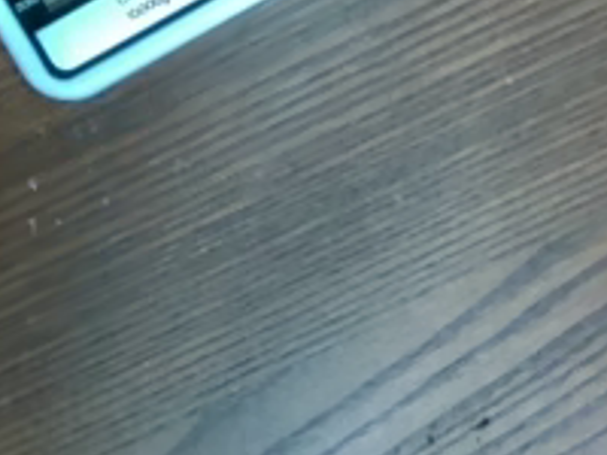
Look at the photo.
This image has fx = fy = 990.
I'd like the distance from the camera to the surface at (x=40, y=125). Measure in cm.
Depth: 25.2 centimetres.
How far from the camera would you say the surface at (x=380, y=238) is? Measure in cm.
About 27.6 centimetres from the camera.
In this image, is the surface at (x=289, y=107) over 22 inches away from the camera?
No
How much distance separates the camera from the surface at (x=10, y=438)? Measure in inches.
It's 10.8 inches away.
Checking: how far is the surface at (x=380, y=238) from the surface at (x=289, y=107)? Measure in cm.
Around 4.4 centimetres, point to point.
